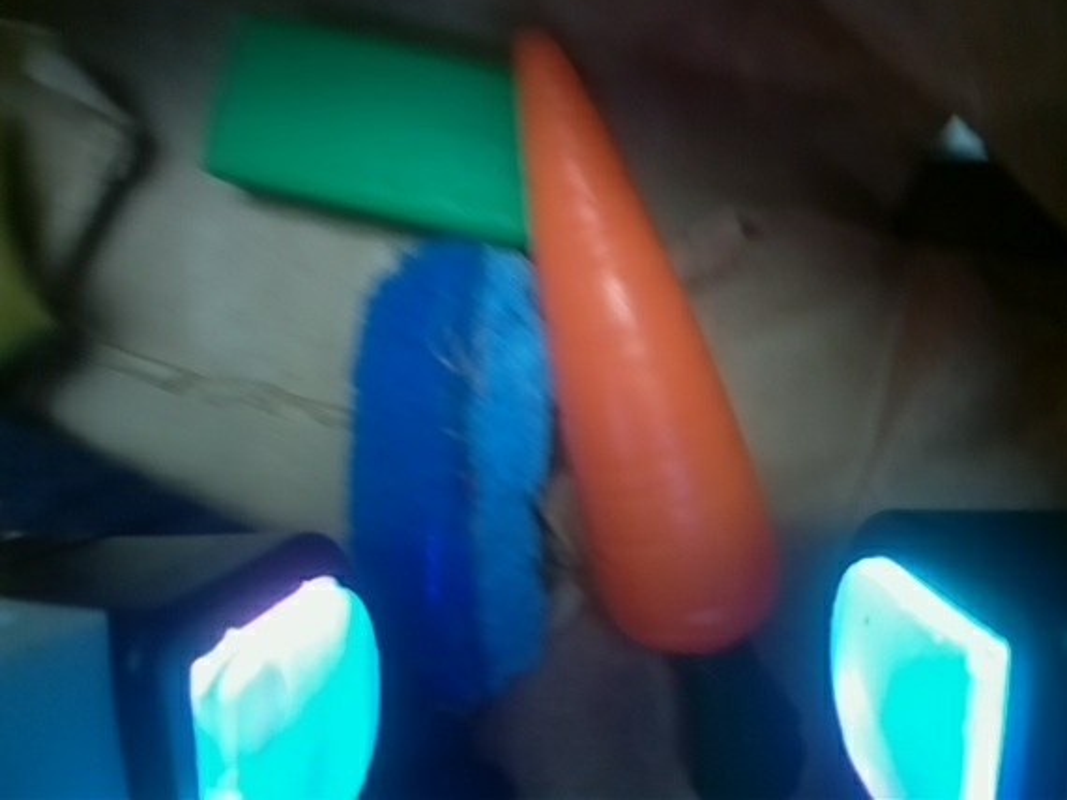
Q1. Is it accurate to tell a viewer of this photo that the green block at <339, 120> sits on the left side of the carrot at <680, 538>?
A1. yes

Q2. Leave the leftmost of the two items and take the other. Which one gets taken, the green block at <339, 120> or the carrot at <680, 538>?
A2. the carrot

